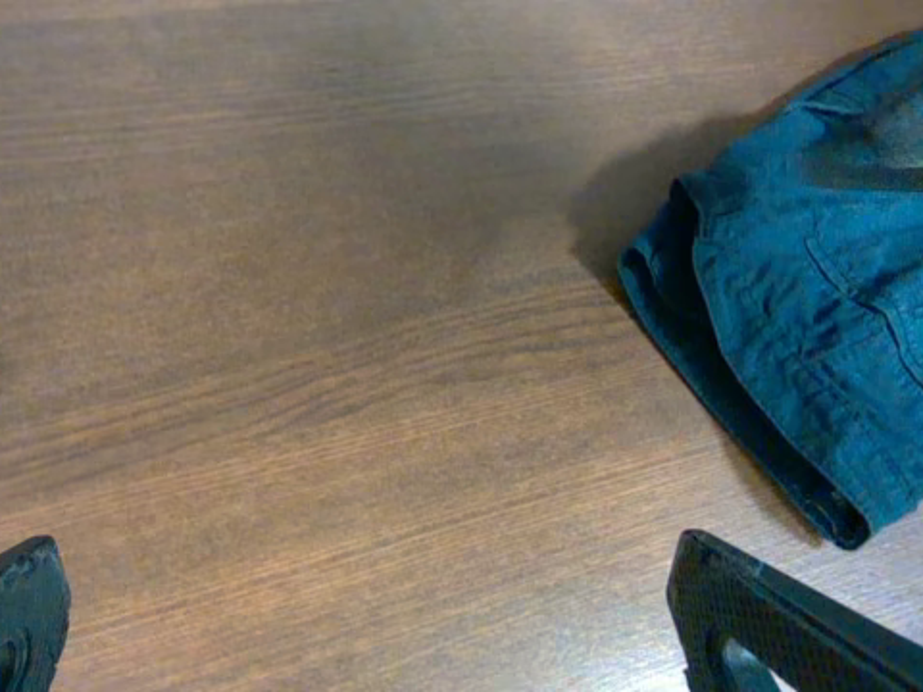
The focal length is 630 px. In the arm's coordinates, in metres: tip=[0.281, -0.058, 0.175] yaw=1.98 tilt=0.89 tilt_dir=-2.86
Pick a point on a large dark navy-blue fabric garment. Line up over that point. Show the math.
Large dark navy-blue fabric garment: pixel (804, 266)
Where the gripper would land: (301, 606)
Offset right in the image ≈ 0.279 m
Offset up in the image ≈ 0.182 m
Image right, in the arm's axes = (cos(yaw), sin(yaw)) = (cos(1.98), sin(1.98)) = (-0.398, 0.917)
Image up, in the arm's axes = (-sin(yaw), cos(yaw)) = (-0.917, -0.398)
Move = offset right × image right + offset up × image up = 0.279 × (-0.398, 0.917) + 0.182 × (-0.917, -0.398) = (-0.278, 0.183) m
Target = tip + move = (0.281, -0.058) + (-0.278, 0.183) = (0.003, 0.125) m
Length of the move = √((-0.278)² + 0.183²) = 0.333 m
Lined up to begin with (within 0.02 m)? 0.333 ≥ 0.02, so no
